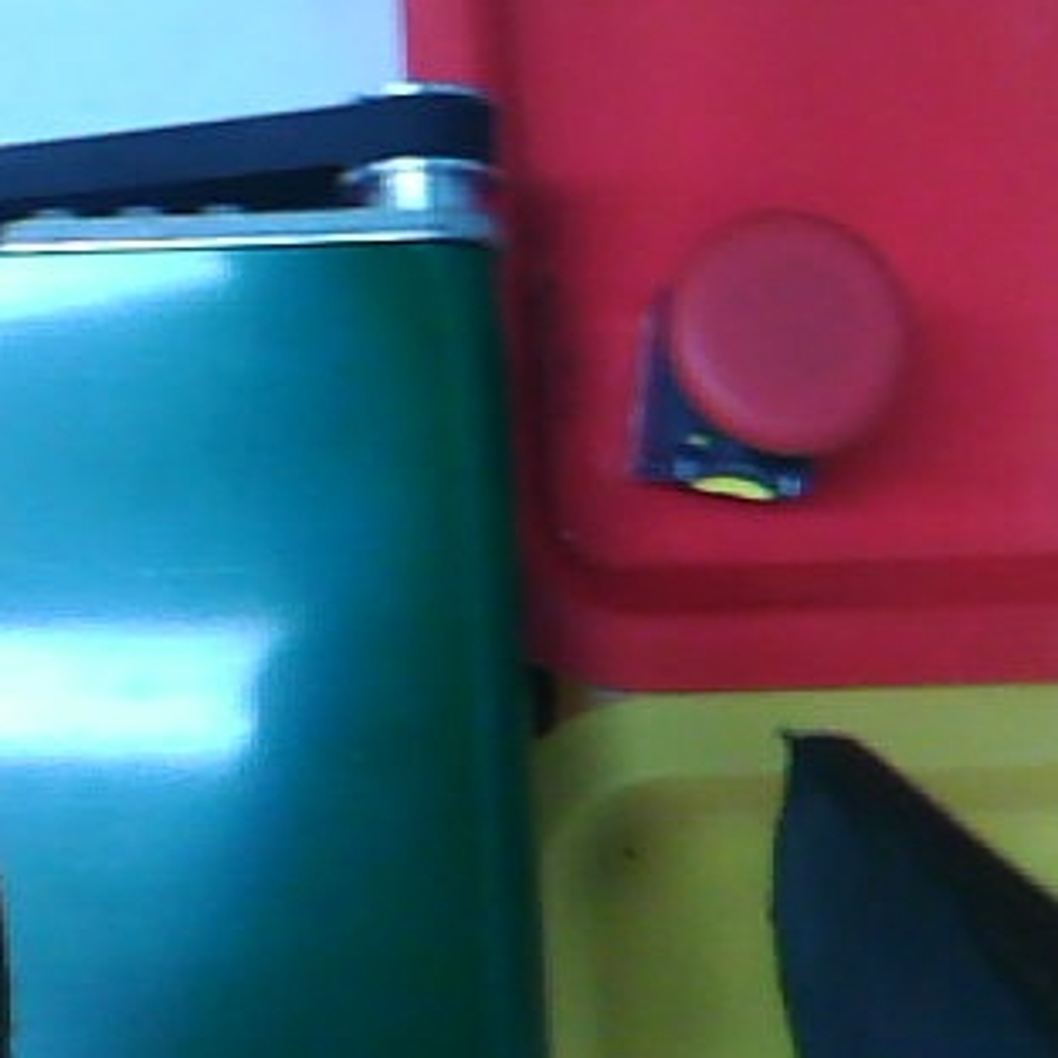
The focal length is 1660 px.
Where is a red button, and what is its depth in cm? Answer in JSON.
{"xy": [781, 313], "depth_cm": 26.3}
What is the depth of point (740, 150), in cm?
34.7
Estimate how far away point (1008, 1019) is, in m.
0.080
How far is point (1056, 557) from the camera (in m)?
0.326
